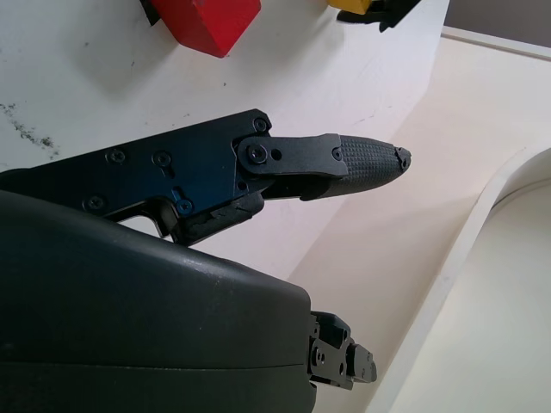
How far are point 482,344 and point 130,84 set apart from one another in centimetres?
85.3

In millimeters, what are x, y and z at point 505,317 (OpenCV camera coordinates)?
(519, 255, 780)

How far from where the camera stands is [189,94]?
27.0 centimetres

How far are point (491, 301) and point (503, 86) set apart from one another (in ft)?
2.349

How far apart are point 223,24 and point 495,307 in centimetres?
86.8

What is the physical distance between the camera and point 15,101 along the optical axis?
17.3cm

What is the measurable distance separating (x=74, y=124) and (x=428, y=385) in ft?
2.618

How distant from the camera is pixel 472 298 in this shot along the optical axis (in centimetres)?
81.4

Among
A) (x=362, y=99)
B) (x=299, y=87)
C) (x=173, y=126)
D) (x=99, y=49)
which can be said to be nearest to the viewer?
(x=99, y=49)

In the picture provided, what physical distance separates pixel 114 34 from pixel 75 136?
0.066 meters

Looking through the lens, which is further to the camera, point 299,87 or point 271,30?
point 299,87

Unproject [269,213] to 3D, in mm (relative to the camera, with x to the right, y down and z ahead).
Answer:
(-20, 10, 533)

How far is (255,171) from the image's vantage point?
0.291ft

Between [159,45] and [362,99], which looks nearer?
[159,45]

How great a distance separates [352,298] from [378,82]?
477 mm

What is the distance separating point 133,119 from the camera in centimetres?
23.6

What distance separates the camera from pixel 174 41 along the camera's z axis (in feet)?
0.779

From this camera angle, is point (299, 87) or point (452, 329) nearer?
point (299, 87)

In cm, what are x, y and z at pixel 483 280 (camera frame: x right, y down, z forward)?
(50.1, 18.3, 83.8)

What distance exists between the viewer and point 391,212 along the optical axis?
0.902 metres

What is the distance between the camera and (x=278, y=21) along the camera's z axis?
328 millimetres

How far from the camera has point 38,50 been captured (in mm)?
172

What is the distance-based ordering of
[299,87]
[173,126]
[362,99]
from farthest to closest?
1. [362,99]
2. [299,87]
3. [173,126]
